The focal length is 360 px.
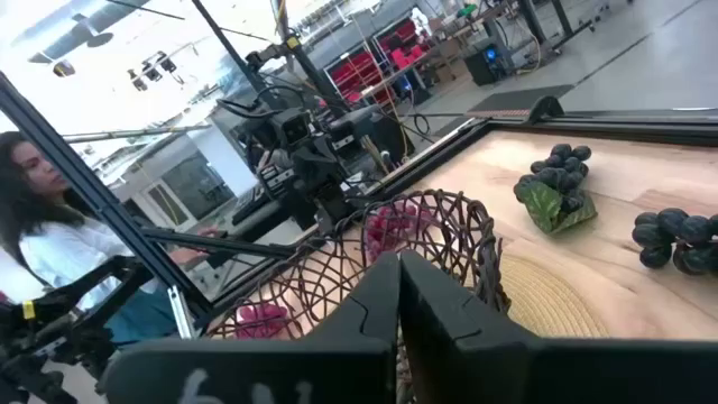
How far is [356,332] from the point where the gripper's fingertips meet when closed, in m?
0.051

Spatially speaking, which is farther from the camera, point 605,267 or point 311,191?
point 311,191

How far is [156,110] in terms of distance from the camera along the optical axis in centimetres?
384.8

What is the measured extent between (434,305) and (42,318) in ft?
3.095

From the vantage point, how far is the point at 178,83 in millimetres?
3892

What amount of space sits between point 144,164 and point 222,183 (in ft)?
2.656

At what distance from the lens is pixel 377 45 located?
4216mm

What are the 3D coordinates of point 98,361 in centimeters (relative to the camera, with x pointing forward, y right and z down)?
(75.2, -55.6, 32.7)

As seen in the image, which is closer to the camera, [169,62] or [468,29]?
[169,62]

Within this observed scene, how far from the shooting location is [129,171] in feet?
12.486

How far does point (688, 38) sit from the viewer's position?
8.879 ft

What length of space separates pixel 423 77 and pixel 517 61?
3.793 ft

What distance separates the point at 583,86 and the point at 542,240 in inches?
132.21

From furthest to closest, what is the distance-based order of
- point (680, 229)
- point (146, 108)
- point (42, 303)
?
point (146, 108) → point (42, 303) → point (680, 229)

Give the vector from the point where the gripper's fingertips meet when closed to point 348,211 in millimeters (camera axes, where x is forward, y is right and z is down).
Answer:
(667, -44, -6)

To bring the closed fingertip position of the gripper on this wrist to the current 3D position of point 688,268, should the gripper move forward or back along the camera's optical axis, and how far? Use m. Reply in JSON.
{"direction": "forward", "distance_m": 0.135}

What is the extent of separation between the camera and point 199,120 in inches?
157.37

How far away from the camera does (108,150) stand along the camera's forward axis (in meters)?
3.721

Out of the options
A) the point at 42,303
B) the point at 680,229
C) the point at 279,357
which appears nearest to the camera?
the point at 279,357

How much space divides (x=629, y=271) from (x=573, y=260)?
0.153 feet

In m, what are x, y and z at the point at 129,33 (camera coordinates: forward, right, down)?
(3.710, -2.418, -1.779)

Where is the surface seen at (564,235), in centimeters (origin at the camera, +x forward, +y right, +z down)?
(36.3, 20.2, 3.0)

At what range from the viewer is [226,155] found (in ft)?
13.450

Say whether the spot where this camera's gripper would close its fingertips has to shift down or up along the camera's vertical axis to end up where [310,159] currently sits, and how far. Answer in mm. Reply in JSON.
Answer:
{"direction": "up", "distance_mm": 93}

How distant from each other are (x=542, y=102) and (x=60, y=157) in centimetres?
86.3

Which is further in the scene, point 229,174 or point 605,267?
point 229,174

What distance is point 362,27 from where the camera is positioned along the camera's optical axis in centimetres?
414.8
